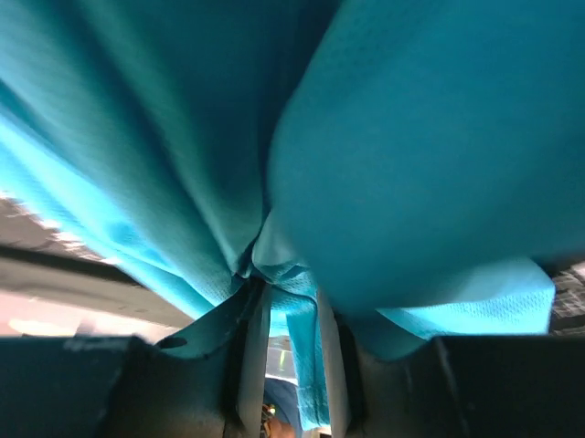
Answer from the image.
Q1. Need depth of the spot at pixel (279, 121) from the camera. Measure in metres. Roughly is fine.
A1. 0.09

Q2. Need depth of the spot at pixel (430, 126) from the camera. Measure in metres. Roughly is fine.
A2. 0.08

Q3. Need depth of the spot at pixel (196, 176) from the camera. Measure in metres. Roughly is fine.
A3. 0.10

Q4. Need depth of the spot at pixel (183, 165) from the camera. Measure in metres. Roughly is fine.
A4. 0.10

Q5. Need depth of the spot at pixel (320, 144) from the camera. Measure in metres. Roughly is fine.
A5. 0.08

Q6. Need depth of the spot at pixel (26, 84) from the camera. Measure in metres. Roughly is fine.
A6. 0.08

